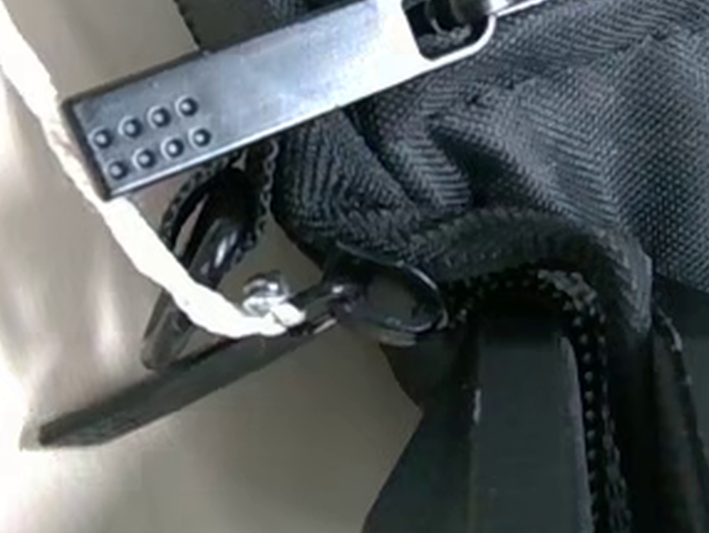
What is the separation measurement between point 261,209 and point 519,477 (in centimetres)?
3.6

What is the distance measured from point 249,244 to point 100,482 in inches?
1.36

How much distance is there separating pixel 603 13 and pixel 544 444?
0.149ft

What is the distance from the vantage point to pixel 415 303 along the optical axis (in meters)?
0.081

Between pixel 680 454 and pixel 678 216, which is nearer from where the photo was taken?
pixel 680 454

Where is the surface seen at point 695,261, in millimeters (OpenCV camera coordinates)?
(35, 0, 99)

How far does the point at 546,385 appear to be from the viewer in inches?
2.78

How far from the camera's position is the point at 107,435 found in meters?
0.106

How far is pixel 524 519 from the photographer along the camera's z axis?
6.1cm

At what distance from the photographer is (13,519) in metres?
0.103

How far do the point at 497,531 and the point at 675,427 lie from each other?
1.6 centimetres

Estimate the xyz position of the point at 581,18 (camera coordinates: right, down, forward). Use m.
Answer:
(0.021, -0.024, 0.090)

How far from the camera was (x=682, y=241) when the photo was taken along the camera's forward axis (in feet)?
0.322

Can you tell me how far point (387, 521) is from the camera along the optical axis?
2.65 inches

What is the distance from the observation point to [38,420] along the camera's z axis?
106 millimetres

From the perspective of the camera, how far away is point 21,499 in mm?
104

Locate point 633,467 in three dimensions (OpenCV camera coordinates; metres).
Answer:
(0.021, 0.015, 0.072)
